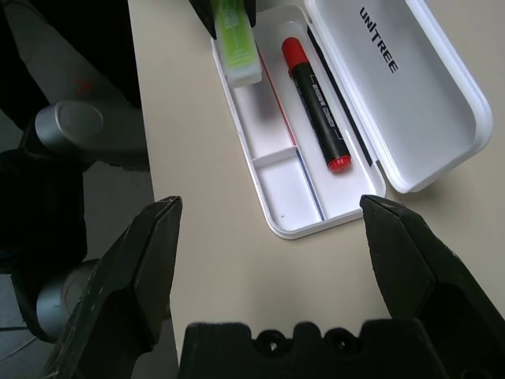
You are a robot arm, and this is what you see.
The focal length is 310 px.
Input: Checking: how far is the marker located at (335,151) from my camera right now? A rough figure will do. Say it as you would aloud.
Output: Nine inches.
